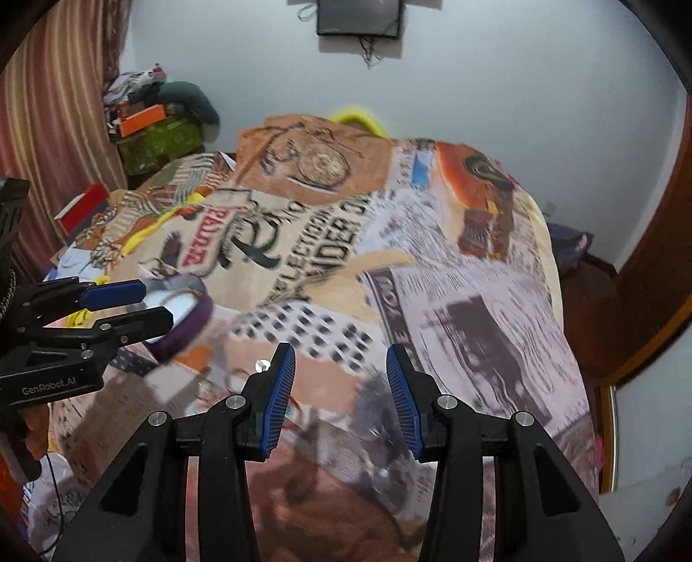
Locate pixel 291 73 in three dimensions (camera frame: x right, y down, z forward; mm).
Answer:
(-246, -1144, 1090)

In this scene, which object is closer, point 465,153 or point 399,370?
point 399,370

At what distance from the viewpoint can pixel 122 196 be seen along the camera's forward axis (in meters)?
0.76

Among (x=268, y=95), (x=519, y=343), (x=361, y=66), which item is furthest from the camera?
(x=268, y=95)

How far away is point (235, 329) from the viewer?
22.3 centimetres

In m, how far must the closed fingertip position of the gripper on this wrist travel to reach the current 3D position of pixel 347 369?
0.08

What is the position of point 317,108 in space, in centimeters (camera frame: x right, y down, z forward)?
(-10.6, -96.8, 122.7)

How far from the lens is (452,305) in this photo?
0.27 meters

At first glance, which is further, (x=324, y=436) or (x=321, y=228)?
(x=321, y=228)

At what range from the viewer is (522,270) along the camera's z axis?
395 mm

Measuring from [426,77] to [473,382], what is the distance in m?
1.36

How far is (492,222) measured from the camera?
49.3cm

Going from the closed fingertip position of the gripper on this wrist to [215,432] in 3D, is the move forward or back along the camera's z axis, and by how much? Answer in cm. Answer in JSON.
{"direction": "back", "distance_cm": 6.7}

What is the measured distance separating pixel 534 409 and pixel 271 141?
0.69m

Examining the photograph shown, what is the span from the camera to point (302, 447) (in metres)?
0.15

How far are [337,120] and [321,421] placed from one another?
145.1 centimetres

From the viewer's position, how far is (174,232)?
34.8 centimetres

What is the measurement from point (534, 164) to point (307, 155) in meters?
1.30

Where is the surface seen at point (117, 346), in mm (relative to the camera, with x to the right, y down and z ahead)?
(-120, 33, 107)

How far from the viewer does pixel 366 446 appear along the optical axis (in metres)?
0.16

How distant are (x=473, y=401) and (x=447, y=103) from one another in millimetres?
1372

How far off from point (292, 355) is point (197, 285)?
0.690 ft

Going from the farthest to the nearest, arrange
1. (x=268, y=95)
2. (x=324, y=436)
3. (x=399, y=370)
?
(x=268, y=95) > (x=324, y=436) > (x=399, y=370)

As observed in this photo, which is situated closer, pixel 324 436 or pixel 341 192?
pixel 324 436

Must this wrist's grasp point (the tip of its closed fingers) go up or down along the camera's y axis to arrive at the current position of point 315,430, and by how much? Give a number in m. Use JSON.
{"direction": "down", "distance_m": 0.062}

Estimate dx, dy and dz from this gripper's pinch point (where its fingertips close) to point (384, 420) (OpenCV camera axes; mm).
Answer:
(33, 61, 44)

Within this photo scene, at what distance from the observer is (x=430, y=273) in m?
0.30
